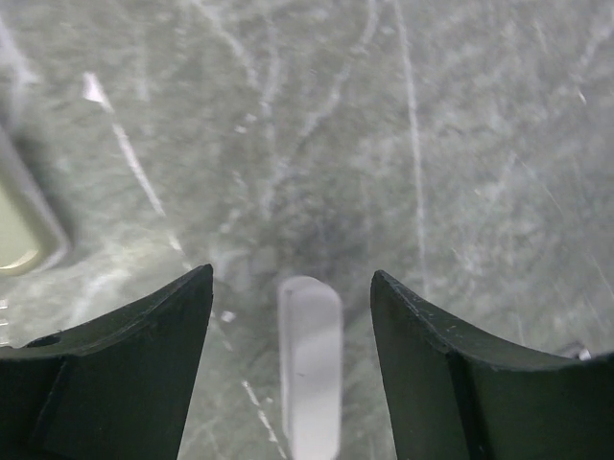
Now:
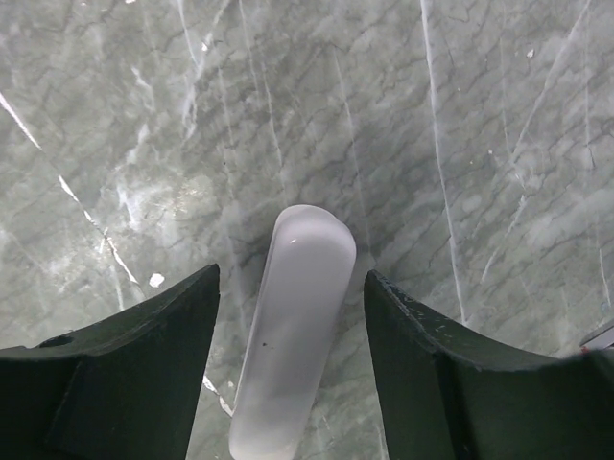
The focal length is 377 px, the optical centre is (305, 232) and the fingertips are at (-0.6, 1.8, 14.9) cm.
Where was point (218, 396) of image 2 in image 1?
[259, 410]
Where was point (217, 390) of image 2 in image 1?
[260, 406]
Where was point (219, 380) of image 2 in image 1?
[261, 397]
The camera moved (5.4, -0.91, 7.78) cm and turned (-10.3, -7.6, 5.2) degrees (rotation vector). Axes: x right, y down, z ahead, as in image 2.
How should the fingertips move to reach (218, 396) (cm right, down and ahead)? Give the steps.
Same point in image 1: (259, 410)
Lens distortion: small
Without the rotation = (259, 410) rotated by (10.3, 7.6, -5.2) degrees = (323, 333)
Disparity in x = 323 - 218 = 105 px
Pixels from centre = 323 - 305 = 18 px
Depth = (focal length * move right - pixels from centre * move ahead) / disparity = (377 * 5.4 - 18 * 7.78) / 105 = (2035.8 - 140.04) / 105 = 1895.76 / 105 = 18.1 cm
Right of the camera = (x - centre x) * depth / focal length = (218 - 305) * 18.1 / 377 = -4.2 cm
Down from the camera = (y - centre y) * depth / focal length = (396 - 232) * 18.1 / 377 = 7.9 cm
From the fingertips = (right, down, depth) - fingertips = (-4.2, 7.9, 18.1) - (-0.6, 1.8, 14.9) = (-3.6, 6.1, 3.2) cm
Is that point where the fingertips would close? no
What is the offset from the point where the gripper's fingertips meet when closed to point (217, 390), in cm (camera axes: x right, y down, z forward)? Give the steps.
Same point in image 1: (260, 406)
Lens distortion: small
Without the rotation = (260, 406) rotated by (10.3, 7.6, -5.2) degrees = (323, 330)
Disparity in x = 323 - 217 = 106 px
Pixels from centre = 323 - 305 = 18 px
Depth = (focal length * move right - pixels from centre * move ahead) / disparity = (377 * 5.4 - 18 * 7.78) / 106 = (2035.8 - 140.04) / 106 = 1895.76 / 106 = 17.9 cm
Right of the camera = (x - centre x) * depth / focal length = (217 - 305) * 17.9 / 377 = -4.2 cm
Down from the camera = (y - centre y) * depth / focal length = (390 - 232) * 17.9 / 377 = 7.5 cm
From the fingertips = (right, down, depth) - fingertips = (-4.2, 7.5, 17.9) - (-0.6, 1.8, 14.9) = (-3.6, 5.7, 3.0) cm
Is that point where the fingertips would close? no
